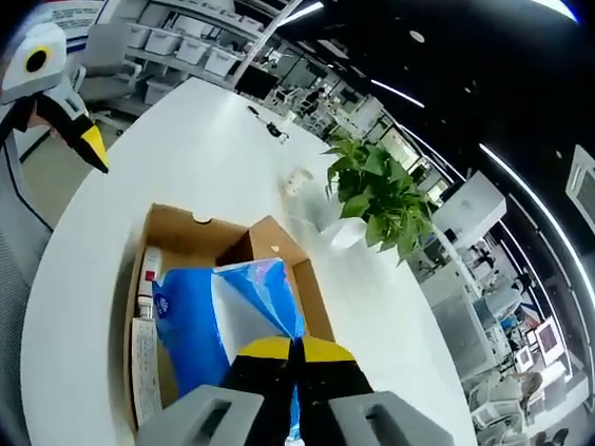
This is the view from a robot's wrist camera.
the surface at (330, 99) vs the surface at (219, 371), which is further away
The surface at (330, 99).
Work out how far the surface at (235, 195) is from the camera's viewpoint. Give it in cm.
Roughly 52.6 centimetres.
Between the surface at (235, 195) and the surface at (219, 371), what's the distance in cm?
Roughly 47.4 centimetres.
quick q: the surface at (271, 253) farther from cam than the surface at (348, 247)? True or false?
False.
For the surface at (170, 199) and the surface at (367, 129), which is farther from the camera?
The surface at (367, 129).
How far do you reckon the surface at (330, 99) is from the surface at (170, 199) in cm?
Roughly 666.9 centimetres.
